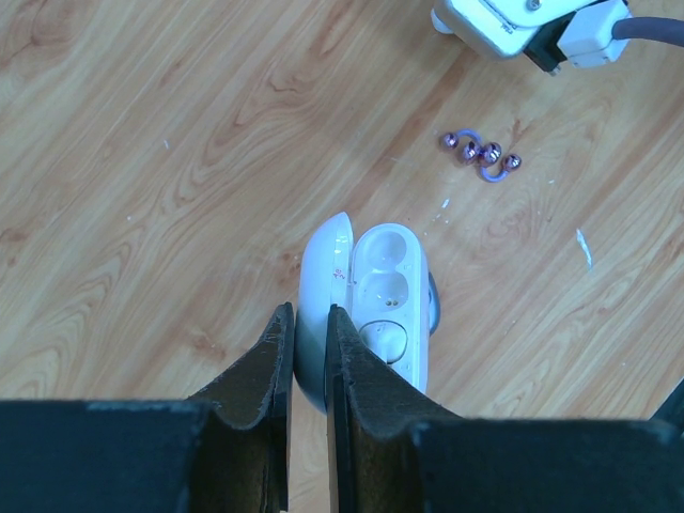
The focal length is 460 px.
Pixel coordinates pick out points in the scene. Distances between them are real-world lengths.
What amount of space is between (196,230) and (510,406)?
10.62 inches

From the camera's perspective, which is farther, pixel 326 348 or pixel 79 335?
pixel 79 335

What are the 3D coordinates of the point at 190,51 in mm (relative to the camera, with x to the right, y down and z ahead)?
(-119, -161, 357)

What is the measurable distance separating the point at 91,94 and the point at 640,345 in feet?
1.507

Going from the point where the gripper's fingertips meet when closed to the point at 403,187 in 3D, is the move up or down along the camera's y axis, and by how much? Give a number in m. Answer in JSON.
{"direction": "up", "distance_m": 0.070}

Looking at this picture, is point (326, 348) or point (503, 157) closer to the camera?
point (326, 348)

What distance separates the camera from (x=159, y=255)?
1.152 feet

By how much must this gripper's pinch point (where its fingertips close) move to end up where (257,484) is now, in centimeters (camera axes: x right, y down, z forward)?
(-0.1, 1.0, -9.2)

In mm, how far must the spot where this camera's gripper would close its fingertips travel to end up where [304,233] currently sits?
206

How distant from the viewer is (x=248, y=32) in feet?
1.170

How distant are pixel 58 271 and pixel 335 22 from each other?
0.291m

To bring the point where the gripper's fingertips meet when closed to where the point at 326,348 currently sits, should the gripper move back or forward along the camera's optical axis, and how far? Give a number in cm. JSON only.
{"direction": "back", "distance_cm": 2.0}

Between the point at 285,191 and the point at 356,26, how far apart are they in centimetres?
13.9

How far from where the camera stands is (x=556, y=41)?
196mm

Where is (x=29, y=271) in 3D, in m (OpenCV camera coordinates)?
(-0.249, 0.012, 0.352)

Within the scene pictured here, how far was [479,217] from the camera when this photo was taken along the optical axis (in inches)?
13.75

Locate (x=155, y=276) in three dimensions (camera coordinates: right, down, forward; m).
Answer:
(-0.145, 0.015, 0.351)

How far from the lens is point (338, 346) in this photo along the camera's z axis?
107 mm

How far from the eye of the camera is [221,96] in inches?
13.98

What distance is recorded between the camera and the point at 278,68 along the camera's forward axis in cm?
35.5

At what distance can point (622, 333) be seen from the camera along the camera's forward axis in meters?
0.344

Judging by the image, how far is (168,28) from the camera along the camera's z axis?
358mm

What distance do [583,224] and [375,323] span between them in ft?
0.868

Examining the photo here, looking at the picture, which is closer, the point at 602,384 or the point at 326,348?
the point at 326,348

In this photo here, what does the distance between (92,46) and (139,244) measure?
16.4 cm
